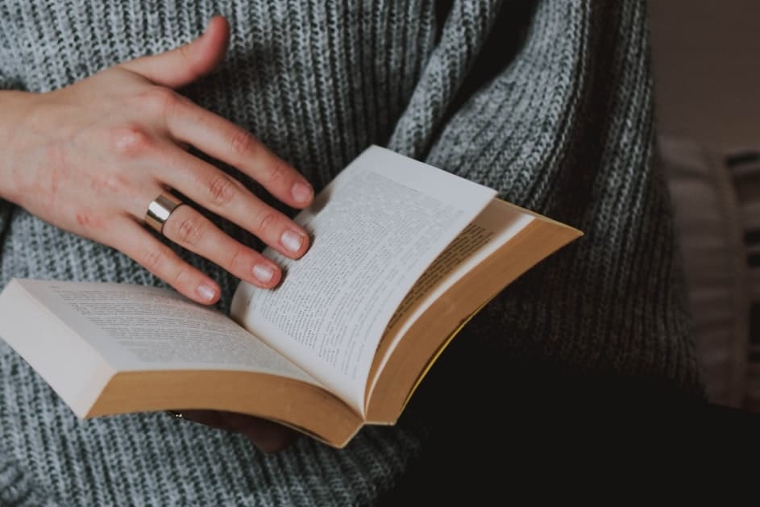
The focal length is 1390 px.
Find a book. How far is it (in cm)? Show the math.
Pixel: (305, 323)
Endpoints: (45, 376), (581, 232)
Apparent span = sqrt((581 - 45)**2 + (376 - 232)**2) = 555 px
Real span ~ 25.5 cm
Distance from the camera = focal length * real span / apparent span = 1390 * 25.5 / 555 = 63.9 cm
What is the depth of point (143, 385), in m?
0.58
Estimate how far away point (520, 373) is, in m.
0.80
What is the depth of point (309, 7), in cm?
75.6
